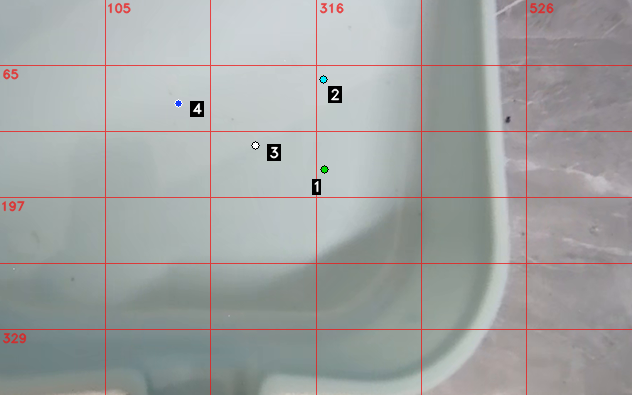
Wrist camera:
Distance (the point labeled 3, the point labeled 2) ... 0.023 m.
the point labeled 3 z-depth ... 0.112 m.
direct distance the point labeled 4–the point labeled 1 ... 0.037 m.
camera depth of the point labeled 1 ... 0.117 m.
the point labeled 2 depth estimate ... 0.119 m.
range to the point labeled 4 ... 0.105 m.
